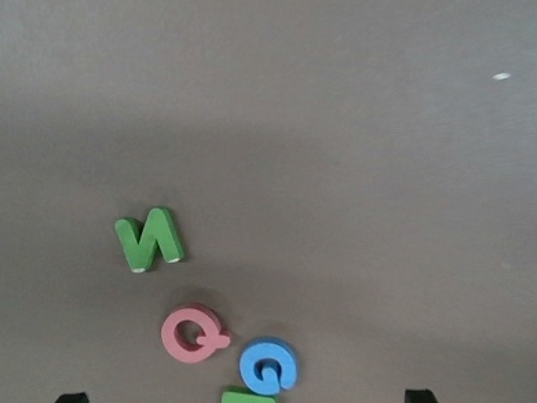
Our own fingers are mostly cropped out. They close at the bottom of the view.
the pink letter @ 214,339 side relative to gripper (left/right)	left
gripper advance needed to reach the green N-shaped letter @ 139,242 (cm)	13.5
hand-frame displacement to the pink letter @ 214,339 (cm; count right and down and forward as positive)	(-2.6, 2.9, 13.2)
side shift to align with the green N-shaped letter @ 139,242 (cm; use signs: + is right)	-6.7
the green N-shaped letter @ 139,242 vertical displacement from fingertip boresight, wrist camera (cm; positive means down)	-2.5
